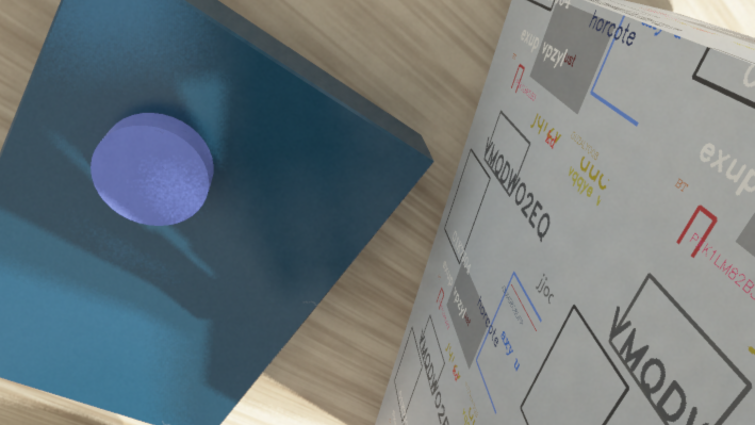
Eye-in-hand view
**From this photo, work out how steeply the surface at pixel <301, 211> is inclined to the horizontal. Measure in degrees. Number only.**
0

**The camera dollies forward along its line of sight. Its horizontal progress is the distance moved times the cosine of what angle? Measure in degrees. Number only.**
59

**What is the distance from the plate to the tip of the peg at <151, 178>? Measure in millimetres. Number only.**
6

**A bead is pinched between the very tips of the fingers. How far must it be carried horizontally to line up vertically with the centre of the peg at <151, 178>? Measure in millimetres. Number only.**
65

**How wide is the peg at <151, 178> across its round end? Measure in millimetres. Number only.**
21

